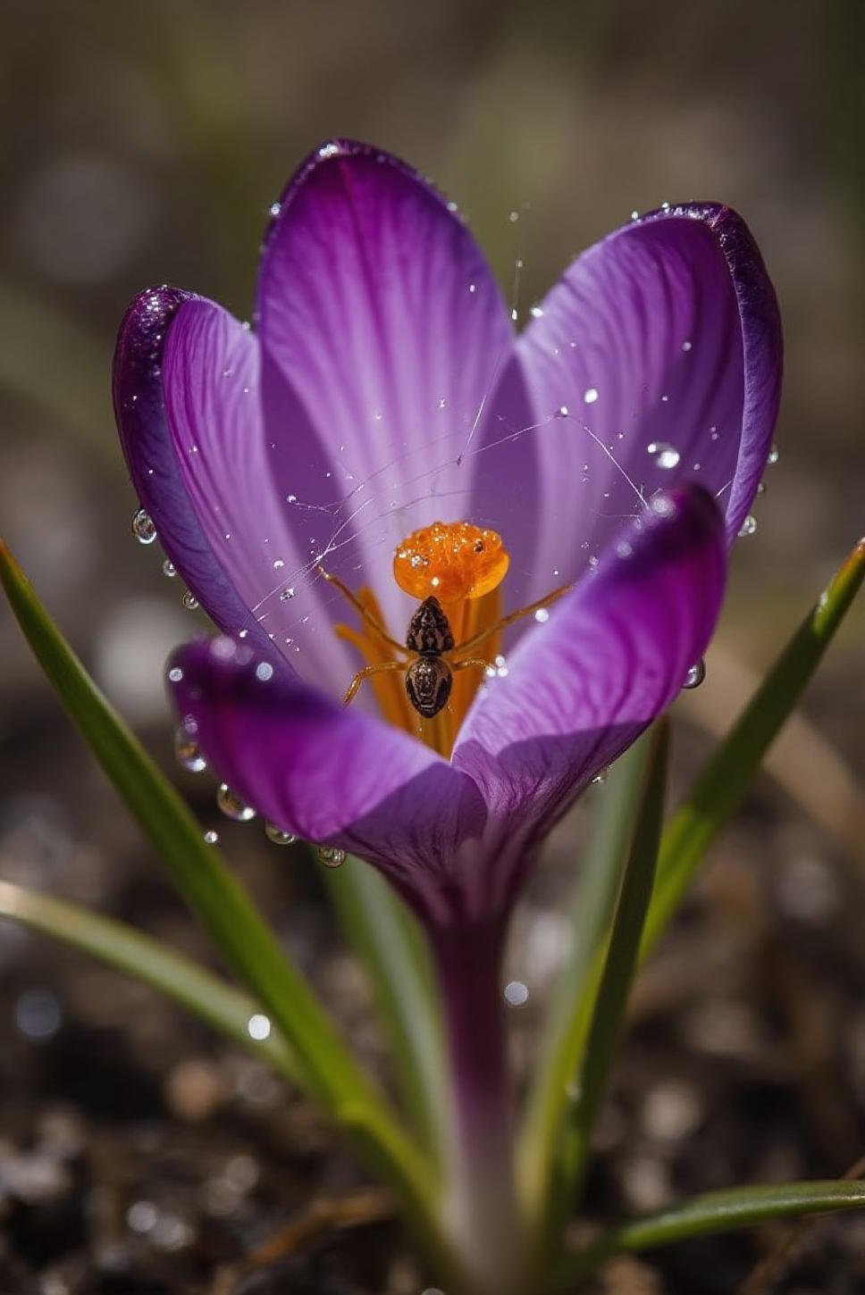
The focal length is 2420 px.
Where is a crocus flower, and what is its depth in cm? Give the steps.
Position in the image: (456, 452)
Endpoints: (456, 212), (487, 1245)
Size in the image = √((487 - 456)² + (1245 - 212)²) = 1033 px
Actual size ≈ 6.6 cm
Depth = focal length × actual size / size in the image = 2420 × 6.6 / 1033 = 15.5 cm
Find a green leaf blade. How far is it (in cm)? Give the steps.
Position in the image: (399, 990)
Endpoints: (352, 857), (438, 1158)
Size in the image = √((438 - 352)² + (1158 - 857)²) = 313 px
Actual size ≈ 2.3 cm
Depth = focal length × actual size / size in the image = 2420 × 2.3 / 313 = 17.8 cm
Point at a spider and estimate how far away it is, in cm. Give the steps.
Position in the image: (430, 649)
Endpoints: (355, 675), (570, 587)
Size in the image = √((570 - 355)² + (675 - 587)²) = 232 px
Actual size ≈ 1.5 cm
Depth = focal length × actual size / size in the image = 2420 × 1.5 / 232 = 15.6 cm
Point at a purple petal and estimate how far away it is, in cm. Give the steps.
Position in the image: (377, 359)
Endpoints: (362, 146), (397, 627)
Size in the image = √((397 - 362)² + (627 - 146)²) = 482 px
Actual size ≈ 3.2 cm
Depth = focal length × actual size / size in the image = 2420 × 3.2 / 482 = 16.1 cm
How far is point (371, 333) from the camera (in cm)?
16.1
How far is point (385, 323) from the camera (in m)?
0.16
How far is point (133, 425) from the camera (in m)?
0.14
